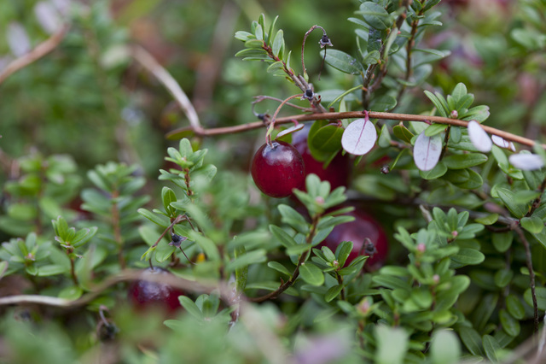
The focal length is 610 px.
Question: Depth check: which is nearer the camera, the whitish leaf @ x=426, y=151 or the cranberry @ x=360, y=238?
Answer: The whitish leaf

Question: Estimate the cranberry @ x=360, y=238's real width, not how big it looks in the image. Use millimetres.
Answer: 16 millimetres

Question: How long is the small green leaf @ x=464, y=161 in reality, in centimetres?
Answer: 1.1 centimetres

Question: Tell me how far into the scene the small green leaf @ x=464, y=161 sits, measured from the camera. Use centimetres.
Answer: 15.8 centimetres

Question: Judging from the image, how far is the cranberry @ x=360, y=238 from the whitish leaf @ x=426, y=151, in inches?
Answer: 1.4 inches

